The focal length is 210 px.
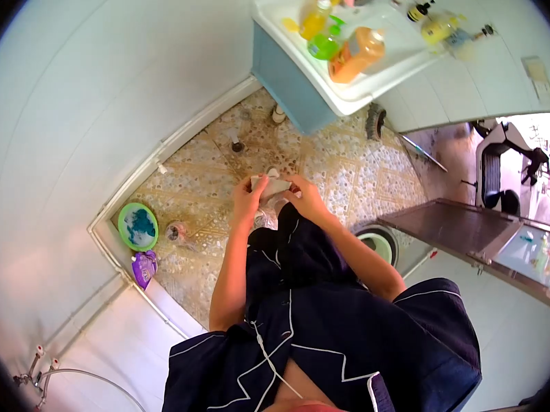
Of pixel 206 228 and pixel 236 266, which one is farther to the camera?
pixel 206 228

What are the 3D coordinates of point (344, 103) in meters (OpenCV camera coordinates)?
(0.188, -0.281, 0.506)

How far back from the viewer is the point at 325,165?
1389 mm

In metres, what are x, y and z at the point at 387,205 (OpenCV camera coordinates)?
(0.848, -0.005, 1.427)

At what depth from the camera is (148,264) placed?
3.967ft

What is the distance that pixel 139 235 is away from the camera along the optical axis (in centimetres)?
122.8

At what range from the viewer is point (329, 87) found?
50.1 centimetres

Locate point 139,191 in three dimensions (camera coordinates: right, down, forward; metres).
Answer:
(-0.956, -0.097, 1.265)

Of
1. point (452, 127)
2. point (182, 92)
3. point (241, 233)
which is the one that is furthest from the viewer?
point (452, 127)

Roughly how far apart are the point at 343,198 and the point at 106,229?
1696mm

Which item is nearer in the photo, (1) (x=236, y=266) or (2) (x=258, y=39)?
(1) (x=236, y=266)

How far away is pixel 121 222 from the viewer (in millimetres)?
1180

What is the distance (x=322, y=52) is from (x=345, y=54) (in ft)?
0.340

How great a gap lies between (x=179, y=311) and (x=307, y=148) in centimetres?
152.4

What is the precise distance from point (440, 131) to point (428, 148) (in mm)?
271

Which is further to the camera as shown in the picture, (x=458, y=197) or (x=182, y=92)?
(x=458, y=197)

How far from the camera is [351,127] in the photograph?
4.350ft

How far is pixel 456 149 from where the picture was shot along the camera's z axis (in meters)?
1.379

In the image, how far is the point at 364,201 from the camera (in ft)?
4.680

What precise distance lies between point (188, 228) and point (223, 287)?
1071mm

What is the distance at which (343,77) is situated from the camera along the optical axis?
48.3 centimetres

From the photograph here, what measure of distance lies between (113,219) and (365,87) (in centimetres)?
176.1

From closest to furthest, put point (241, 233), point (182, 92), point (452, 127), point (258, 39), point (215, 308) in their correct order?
point (215, 308), point (241, 233), point (258, 39), point (182, 92), point (452, 127)
